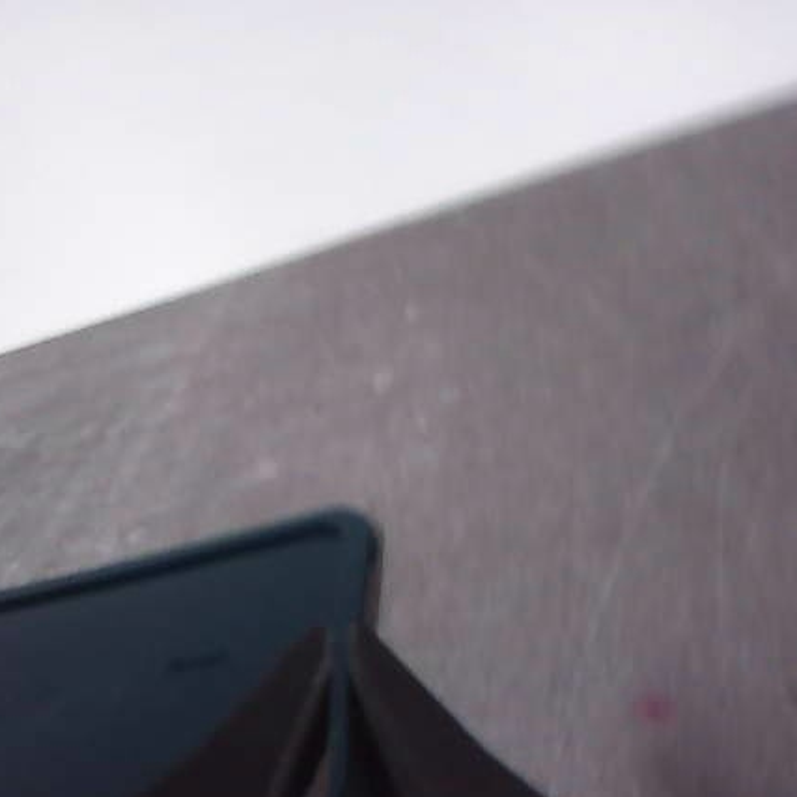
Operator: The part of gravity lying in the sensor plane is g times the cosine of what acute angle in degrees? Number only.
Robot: 28
